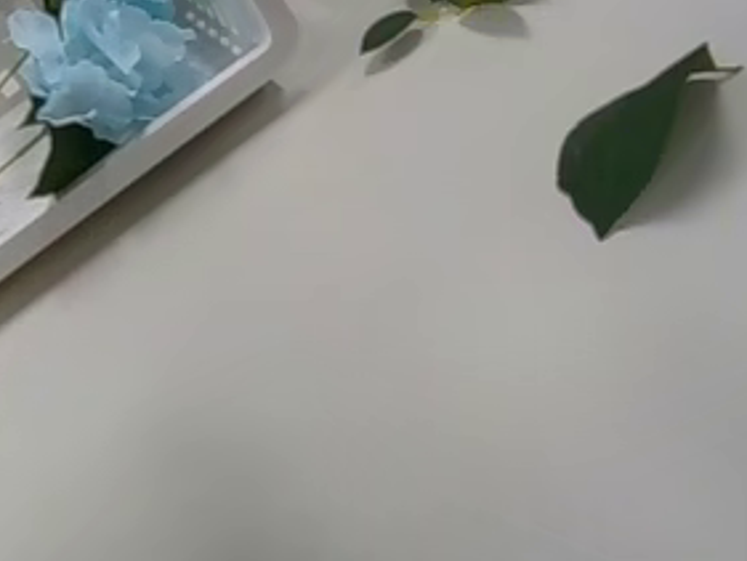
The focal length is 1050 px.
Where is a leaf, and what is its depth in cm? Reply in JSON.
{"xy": [612, 158], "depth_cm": 47.7}
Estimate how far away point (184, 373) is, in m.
0.53
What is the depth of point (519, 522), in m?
0.38
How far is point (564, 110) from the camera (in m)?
0.54
